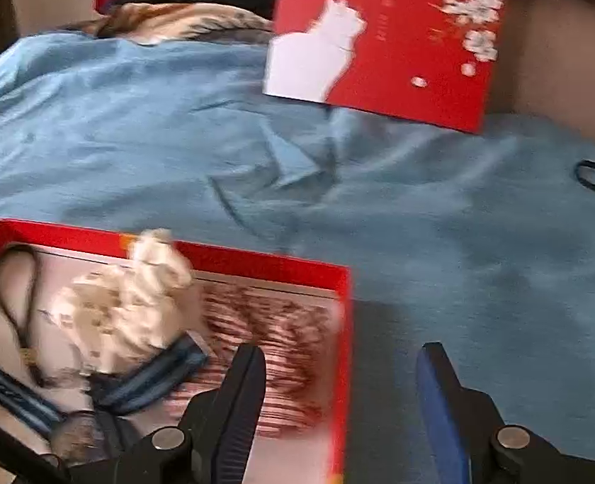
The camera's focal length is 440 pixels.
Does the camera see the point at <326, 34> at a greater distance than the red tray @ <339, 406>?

yes

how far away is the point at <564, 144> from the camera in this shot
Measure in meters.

Roughly 0.426 m.

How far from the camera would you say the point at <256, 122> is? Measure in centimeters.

41.9 cm or so.

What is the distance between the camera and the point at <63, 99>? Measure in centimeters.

Maybe 45.7 cm.

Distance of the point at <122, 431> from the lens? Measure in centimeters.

About 17.8 cm from the camera.

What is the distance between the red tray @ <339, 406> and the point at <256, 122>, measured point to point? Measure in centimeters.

I'd say 30.4 cm.

